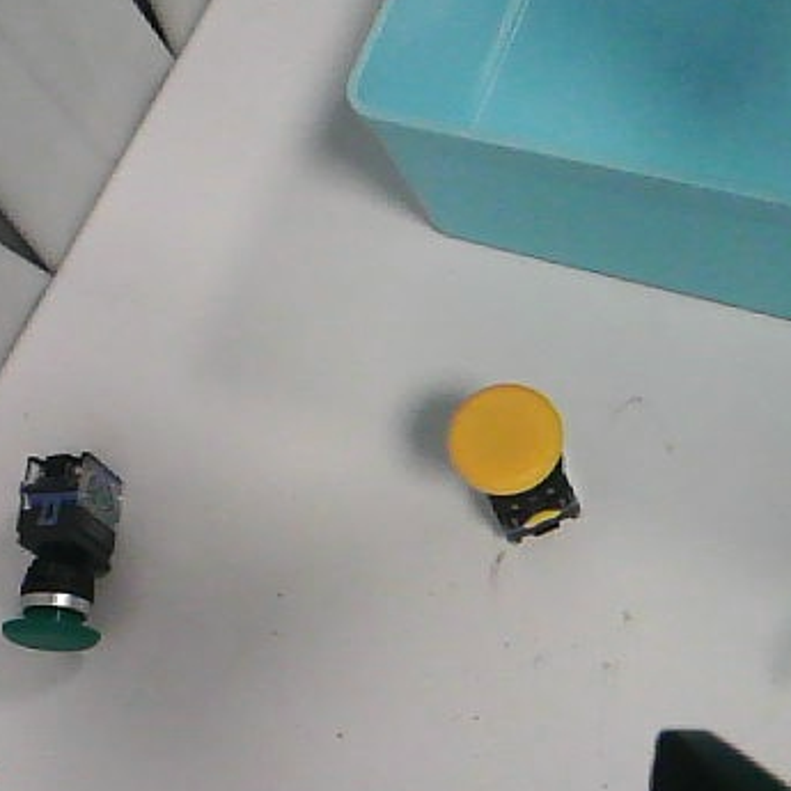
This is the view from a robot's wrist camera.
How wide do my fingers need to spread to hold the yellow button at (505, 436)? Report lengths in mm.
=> approx. 37 mm
